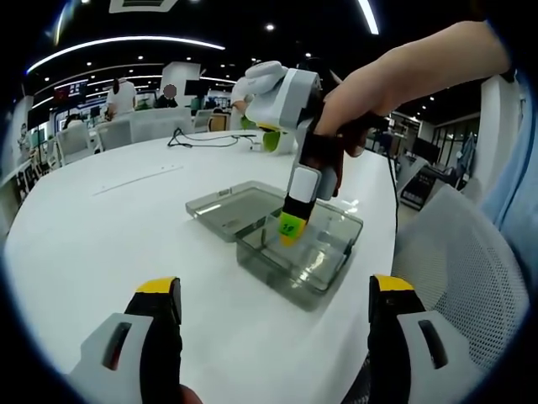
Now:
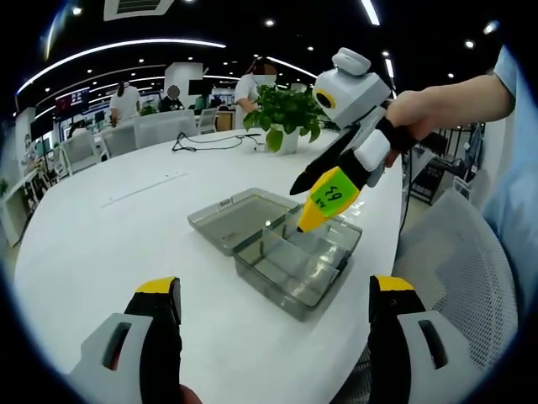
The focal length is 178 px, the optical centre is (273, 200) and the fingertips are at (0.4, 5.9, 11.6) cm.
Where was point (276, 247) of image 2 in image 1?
[278, 236]
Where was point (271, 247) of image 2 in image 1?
[273, 237]
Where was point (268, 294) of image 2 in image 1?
[271, 282]
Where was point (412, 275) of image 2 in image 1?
[412, 272]
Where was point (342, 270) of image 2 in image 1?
[348, 257]
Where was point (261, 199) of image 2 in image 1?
[260, 191]
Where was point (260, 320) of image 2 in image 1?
[263, 309]
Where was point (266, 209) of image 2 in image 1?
[265, 201]
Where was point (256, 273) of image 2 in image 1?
[262, 257]
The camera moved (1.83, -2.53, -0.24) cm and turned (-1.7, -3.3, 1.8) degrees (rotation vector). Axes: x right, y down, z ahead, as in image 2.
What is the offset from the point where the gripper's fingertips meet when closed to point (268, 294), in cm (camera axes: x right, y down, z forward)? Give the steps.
In image 1: (271, 282)
Lens distortion: too large to triangulate
Depth: about 18.8 cm
Right of the camera: about -0.6 cm
Down from the camera: about 11.0 cm
From the fingertips = (right, down, depth) - fingertips = (-0.6, 11.0, 18.8) - (0.4, 5.9, 11.6) = (-1.0, 5.1, 7.2) cm
If I closed now, would that point be between the fingertips? no
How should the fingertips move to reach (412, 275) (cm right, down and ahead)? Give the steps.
In image 1: (412, 272)
Lens distortion: large, but it mostly cancels out here
Corrected for the turn = (412, 272) rotated by (1.7, 3.3, -1.8) degrees = (430, 265)
Disparity in x = 430 - 412 = 18 px
Pixels from centre = 430 - 273 = 157 px
Depth = (focal length * move right - pixels from centre * move ahead) / disparity = (178 * 1.83 - 157 * (-0.24)) / 18 = (325.74 - (-37.68)) / 18 = 363.42 / 18 = 20.2 cm
Right of the camera: about 22.5 cm
Down from the camera: about 12.1 cm
From the fingertips = (right, down, depth) - fingertips = (22.5, 12.1, 20.2) - (0.4, 5.9, 11.6) = (22.1, 6.2, 8.6) cm
If I closed now, would that point be between the fingertips? no
